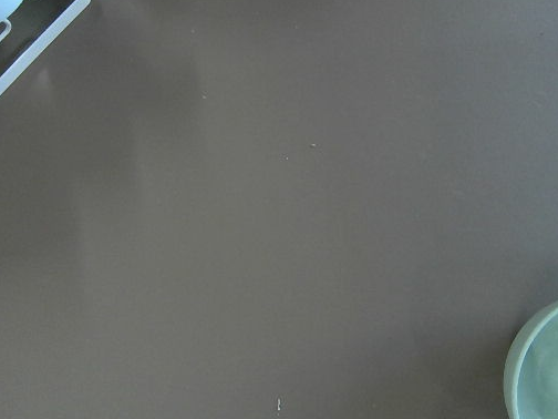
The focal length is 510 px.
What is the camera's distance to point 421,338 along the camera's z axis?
1.250ft

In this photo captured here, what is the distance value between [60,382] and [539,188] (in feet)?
1.26

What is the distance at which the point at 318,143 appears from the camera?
0.39m

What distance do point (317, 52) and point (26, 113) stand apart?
22.5cm

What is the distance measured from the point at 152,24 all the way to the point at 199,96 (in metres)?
0.07

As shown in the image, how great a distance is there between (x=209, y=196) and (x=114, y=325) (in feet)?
0.38

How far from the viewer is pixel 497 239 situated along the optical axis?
1.263ft

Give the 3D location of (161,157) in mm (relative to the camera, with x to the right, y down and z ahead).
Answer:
(-89, -39, 386)

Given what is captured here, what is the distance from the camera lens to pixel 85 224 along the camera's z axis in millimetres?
383

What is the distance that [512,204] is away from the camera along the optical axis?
0.39 meters

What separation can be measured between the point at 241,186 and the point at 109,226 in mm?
103

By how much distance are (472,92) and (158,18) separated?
24.6 centimetres

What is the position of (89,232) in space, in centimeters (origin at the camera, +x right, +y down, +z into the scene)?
(-14.1, 1.7, 38.3)

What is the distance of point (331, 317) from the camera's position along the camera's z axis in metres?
0.38

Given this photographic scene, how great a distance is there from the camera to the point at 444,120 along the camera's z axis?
38.9 cm

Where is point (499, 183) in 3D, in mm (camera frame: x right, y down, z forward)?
(166, -20, 387)

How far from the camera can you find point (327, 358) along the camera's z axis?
14.94 inches

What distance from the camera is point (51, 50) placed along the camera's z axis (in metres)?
0.39
